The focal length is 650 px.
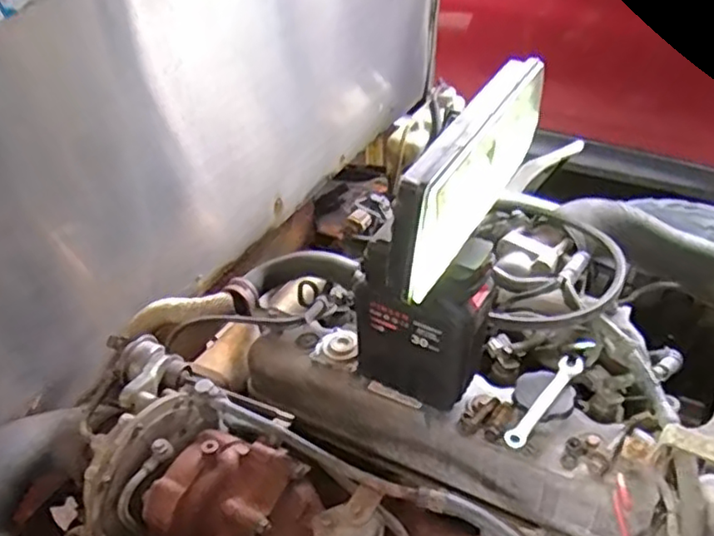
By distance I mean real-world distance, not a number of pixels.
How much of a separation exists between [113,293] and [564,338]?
52.9 cm

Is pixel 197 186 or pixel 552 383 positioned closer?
pixel 552 383

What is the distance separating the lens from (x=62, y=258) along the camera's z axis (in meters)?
0.703

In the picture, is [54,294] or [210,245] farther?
[210,245]

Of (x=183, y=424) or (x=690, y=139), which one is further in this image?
(x=690, y=139)

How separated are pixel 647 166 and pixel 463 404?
164.8cm

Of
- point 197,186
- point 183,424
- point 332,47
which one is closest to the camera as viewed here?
point 183,424

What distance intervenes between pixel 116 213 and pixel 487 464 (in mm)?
493

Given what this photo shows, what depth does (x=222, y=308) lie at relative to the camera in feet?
2.420

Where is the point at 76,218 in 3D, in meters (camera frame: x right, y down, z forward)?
(-0.304, -0.054, 0.710)

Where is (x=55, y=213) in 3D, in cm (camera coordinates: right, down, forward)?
(-31.5, -5.7, 68.3)

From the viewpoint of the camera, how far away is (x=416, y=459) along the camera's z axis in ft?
2.222

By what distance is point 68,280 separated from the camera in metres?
0.719

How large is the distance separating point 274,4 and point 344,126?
350mm

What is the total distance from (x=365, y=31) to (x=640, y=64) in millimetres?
1505

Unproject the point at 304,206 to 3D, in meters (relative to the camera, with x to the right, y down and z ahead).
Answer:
(-0.095, -0.110, 1.170)

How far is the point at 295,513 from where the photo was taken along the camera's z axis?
1.959ft

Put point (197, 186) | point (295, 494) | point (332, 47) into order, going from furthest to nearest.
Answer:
point (332, 47), point (197, 186), point (295, 494)

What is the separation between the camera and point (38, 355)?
70.9 centimetres

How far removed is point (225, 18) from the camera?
2.663 feet

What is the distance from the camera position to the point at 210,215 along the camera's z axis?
902 millimetres

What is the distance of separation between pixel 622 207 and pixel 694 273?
0.131 meters

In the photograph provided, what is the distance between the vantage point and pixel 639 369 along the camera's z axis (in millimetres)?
629
